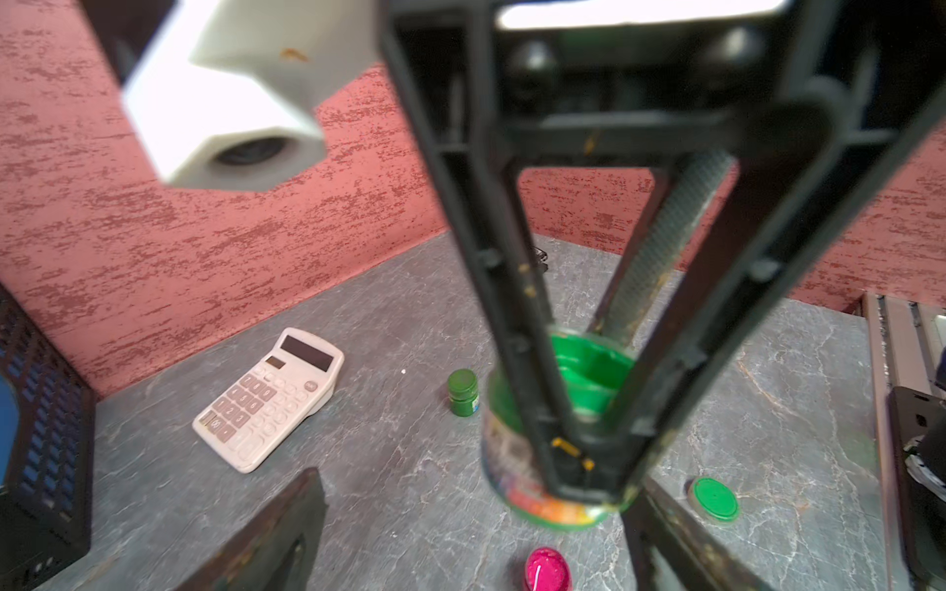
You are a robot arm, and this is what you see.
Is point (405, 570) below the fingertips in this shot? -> yes
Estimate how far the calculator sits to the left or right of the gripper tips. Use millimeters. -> left: 213 millimeters
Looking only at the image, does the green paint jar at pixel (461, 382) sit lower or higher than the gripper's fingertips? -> higher
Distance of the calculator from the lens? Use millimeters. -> 389 millimeters
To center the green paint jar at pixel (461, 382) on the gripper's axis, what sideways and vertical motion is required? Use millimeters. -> left: 9 millimeters, then down: 155 millimeters
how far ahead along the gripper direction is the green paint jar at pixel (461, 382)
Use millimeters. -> 217 millimeters
